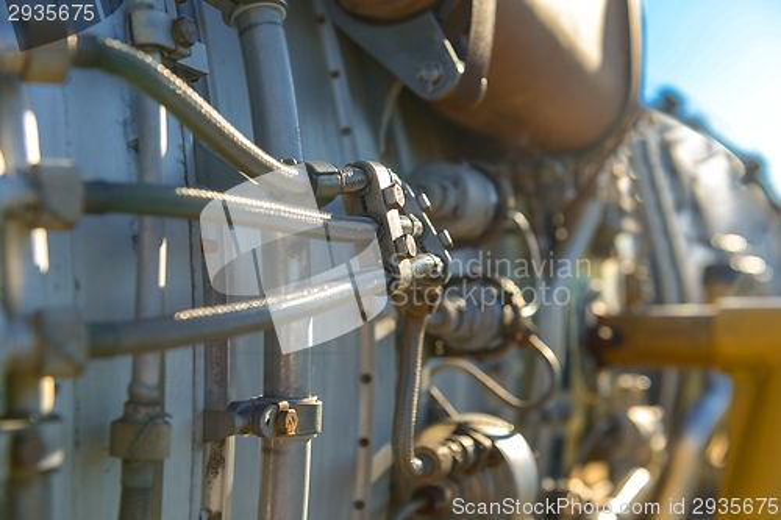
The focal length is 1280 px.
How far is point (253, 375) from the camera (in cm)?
82.7
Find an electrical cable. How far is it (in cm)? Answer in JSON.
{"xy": [227, 319], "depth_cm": 63.8}
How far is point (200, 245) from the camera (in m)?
0.78
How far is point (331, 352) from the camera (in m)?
0.90
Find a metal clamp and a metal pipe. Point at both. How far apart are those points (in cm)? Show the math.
Metal clamp: pixel (264, 419), depth ~ 71.8 cm
Metal pipe: pixel (147, 306), depth ~ 68.8 cm
Gap in the image plane ~ 8.8 cm
Depth gap = 71.8 - 68.8 = 3.0 cm
Distance = sqrt(gap in the image plane**2 + depth gap**2) = sqrt(8.8**2 + 3.0**2) = 9.3 cm
